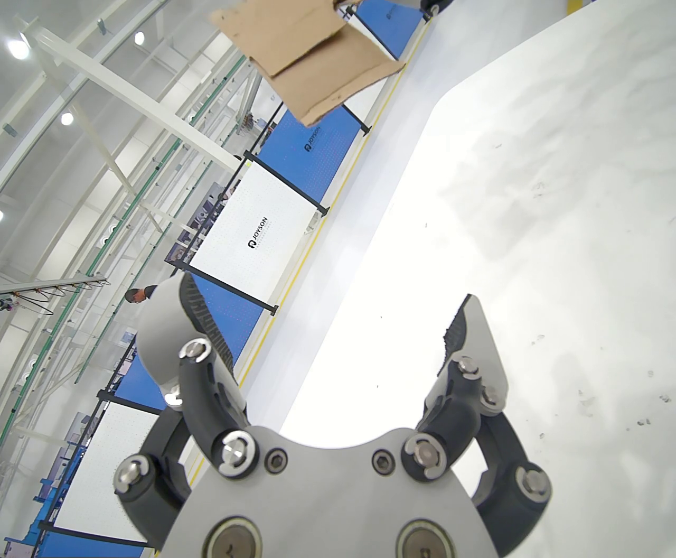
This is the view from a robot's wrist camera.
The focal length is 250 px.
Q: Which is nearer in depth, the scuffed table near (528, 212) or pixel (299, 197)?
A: the scuffed table near (528, 212)
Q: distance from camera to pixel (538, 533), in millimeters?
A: approximately 158 millimeters
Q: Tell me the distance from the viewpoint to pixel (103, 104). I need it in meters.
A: approximately 3.472 meters
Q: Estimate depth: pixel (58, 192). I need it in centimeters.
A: approximately 368.4 centimeters
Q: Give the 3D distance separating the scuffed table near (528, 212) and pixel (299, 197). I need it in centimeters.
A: approximately 284.2 centimeters
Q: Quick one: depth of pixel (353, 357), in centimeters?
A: approximately 42.3 centimeters
